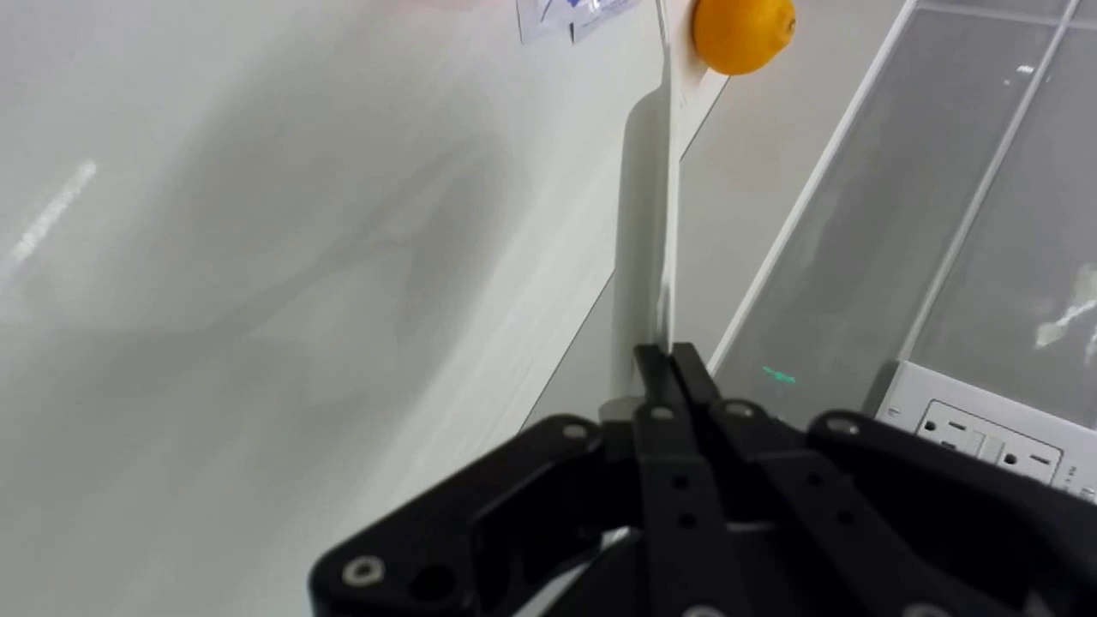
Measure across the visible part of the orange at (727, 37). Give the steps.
True size: about 6.4 cm
Opposite edges: (693, 37), (790, 37)
Apparent size = 790 - 693 = 97 px
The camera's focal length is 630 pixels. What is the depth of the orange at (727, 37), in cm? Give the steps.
Distance from the camera = focal length * true size / apparent size = 630 * 6.4 / 97 = 41.6 cm
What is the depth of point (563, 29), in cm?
33.8
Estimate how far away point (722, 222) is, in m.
0.485
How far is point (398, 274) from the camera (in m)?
0.312
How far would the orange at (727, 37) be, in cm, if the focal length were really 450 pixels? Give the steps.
Distance from the camera = focal length * true size / apparent size = 450 * 6.4 / 97 = 29.7 cm
